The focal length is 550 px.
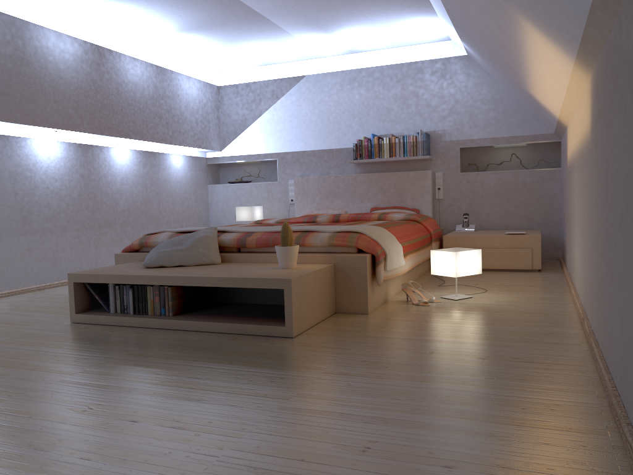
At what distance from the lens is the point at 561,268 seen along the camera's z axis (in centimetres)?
505

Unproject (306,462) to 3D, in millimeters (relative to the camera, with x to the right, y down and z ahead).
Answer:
(-27, 599, 1457)

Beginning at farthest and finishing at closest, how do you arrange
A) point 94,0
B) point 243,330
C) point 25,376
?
point 94,0 > point 243,330 > point 25,376

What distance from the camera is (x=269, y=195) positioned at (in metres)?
6.87

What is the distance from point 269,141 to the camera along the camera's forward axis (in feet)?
22.4

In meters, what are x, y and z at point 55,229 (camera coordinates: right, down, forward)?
(-2.34, -0.07, 4.91)

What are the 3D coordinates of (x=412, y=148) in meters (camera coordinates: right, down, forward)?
(1.04, -0.97, 5.97)

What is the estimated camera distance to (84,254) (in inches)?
205

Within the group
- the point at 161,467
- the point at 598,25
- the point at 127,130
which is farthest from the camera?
the point at 127,130

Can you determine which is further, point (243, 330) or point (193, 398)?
point (243, 330)

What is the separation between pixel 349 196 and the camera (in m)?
6.37

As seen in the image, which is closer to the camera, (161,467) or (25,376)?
(161,467)

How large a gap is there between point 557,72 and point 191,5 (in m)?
3.05

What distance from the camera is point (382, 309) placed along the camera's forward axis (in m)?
3.45

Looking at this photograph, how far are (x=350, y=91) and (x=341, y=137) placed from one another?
54cm

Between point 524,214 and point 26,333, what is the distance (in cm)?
474

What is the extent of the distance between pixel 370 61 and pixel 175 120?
232 centimetres

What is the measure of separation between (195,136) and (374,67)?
226 centimetres

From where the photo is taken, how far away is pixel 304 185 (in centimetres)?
657

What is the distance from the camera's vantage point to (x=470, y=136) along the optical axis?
592cm

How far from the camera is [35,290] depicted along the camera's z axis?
4.68 meters

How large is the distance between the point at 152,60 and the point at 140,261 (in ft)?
9.40

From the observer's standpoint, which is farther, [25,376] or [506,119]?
[506,119]
